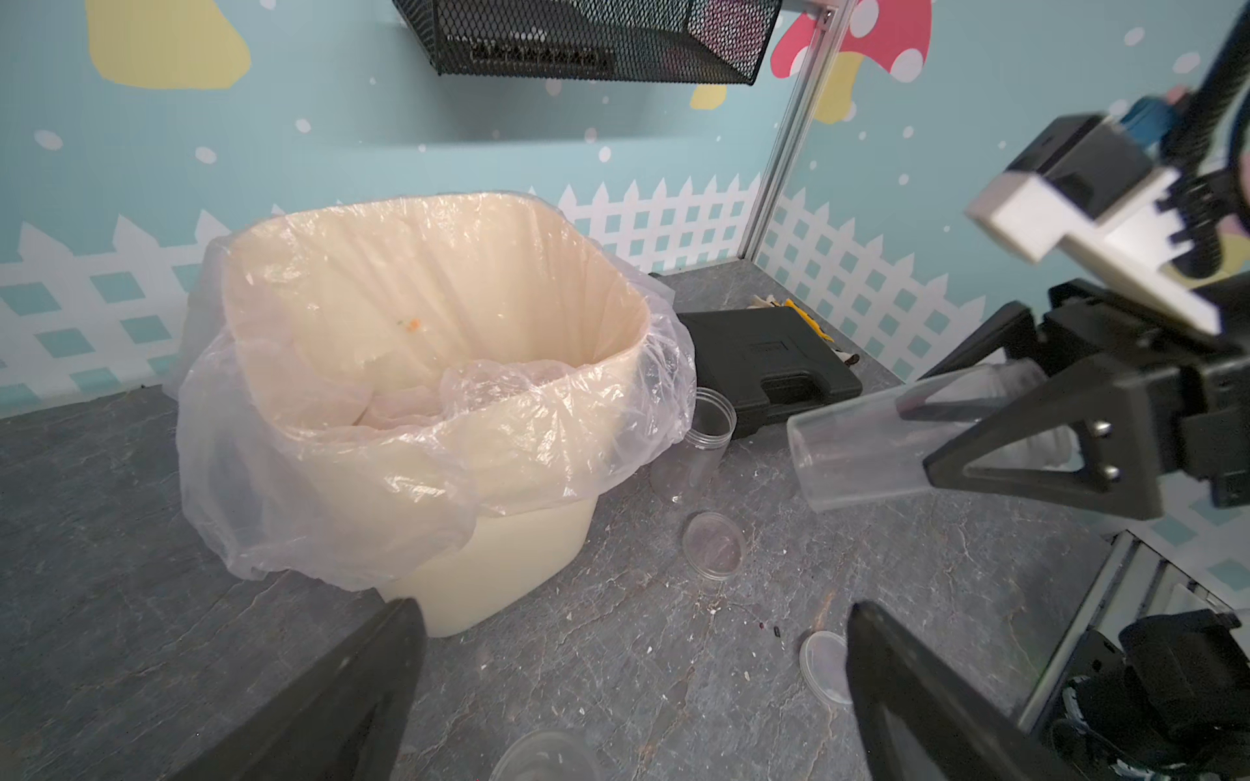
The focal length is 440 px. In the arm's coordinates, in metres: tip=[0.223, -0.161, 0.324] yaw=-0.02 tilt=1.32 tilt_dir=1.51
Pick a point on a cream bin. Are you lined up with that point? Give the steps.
Cream bin: at (513, 562)
Where the gripper would land, going straight down: below the picture
Offset right in the picture ≈ -0.052 m
Offset up in the picture ≈ 0.118 m
Picture right, in the arm's axes = (cos(yaw), sin(yaw)) = (cos(-0.02), sin(-0.02)) = (1.000, -0.020)
Picture up, in the arm's axes = (-sin(yaw), cos(yaw)) = (0.020, 1.000)
Move = offset right · picture right + offset up · picture up = -0.052 · (1.000, -0.020) + 0.118 · (0.020, 1.000) = (-0.050, 0.119) m
Goal = tip + move = (0.223, -0.161) + (-0.050, 0.119) = (0.173, -0.042) m
Length of the move = √((-0.050)² + 0.119²) = 0.129 m
Lined up (within 0.02 m)? 0.129 ≥ 0.02, so no
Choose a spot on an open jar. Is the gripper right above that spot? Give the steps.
Open jar: at (697, 448)
Where the gripper would land, going straight down: below the picture
Offset right in the picture ≈ 0.099 m
Offset up in the picture ≈ 0.234 m
Picture right, in the arm's axes = (cos(yaw), sin(yaw)) = (cos(-0.02), sin(-0.02)) = (1.000, -0.020)
Picture up, in the arm's axes = (-sin(yaw), cos(yaw)) = (0.020, 1.000)
Move = offset right · picture right + offset up · picture up = 0.099 · (1.000, -0.020) + 0.234 · (0.020, 1.000) = (0.104, 0.232) m
Goal = tip + move = (0.223, -0.161) + (0.104, 0.232) = (0.327, 0.071) m
Length of the move = √(0.104² + 0.232²) = 0.254 m
Lined up (within 0.02 m)? 0.254 ≥ 0.02, so no
